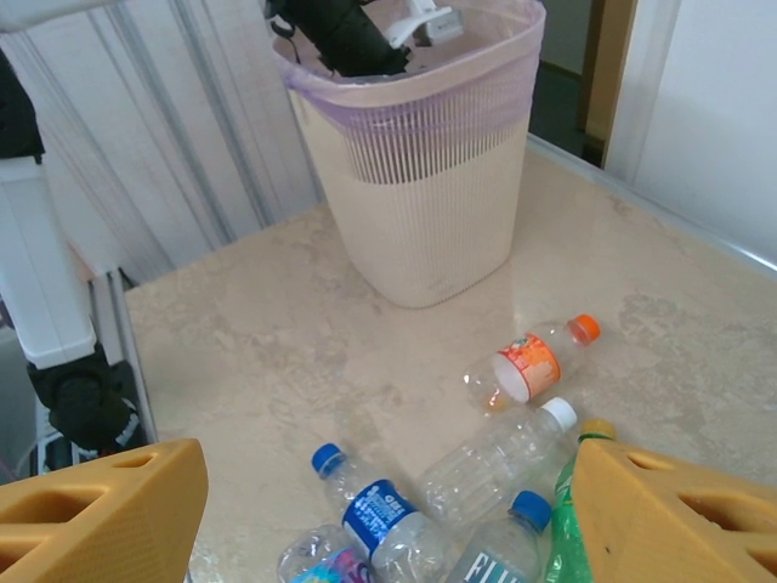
The orange-capped bottle seen at <514, 375>: how long, in cm? Roughly is fine. Just the number. Answer: 16
Quick one: depth of the orange-capped bottle seen at <514, 375>, in cm? Roughly is fine. Just the number. Answer: 47
I'm about to grab the orange-capped bottle seen at <514, 375>. How wide is it, in cm? Roughly is fine. Just the number. Answer: 6
which is deeper the beige bin or the blue-capped bottle seen at <408, 549> Answer: beige bin
